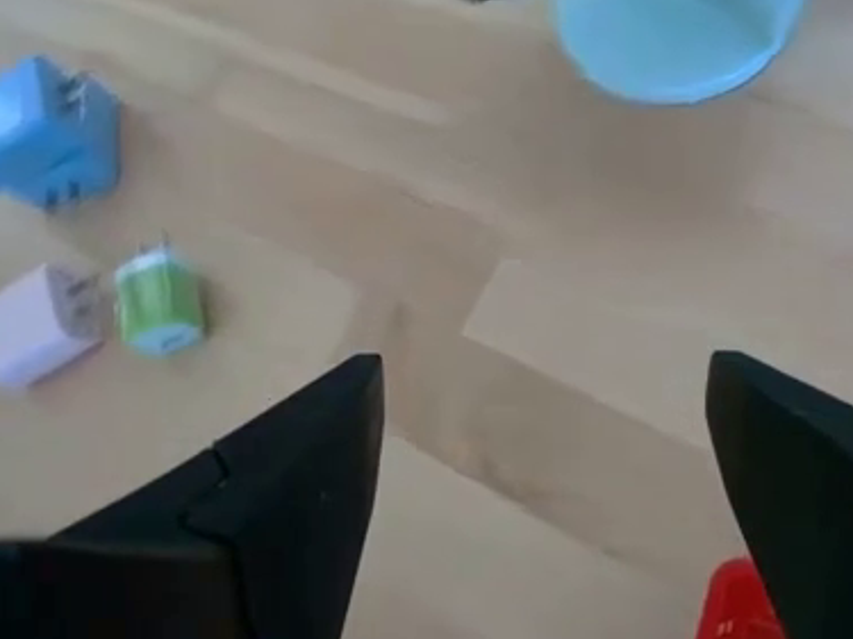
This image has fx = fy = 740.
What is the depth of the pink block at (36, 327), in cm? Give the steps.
Real size ≈ 4.2 cm
Endpoints: (12, 285), (58, 366)
Apparent size = √((58 - 12)² + (366 - 285)²) = 93 px
Depth = focal length · real size / apparent size = 740 · 4.2 / 93 = 33.4 cm
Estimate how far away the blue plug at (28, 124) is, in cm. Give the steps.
Real size ≈ 7.0 cm
Endpoints: (28, 60), (28, 203)
Apparent size = 203 - 60 = 143 px
Depth = focal length · real size / apparent size = 740 · 7.0 / 143 = 36.2 cm
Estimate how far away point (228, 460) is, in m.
0.071
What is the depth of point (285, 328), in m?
0.322
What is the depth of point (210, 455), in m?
0.072
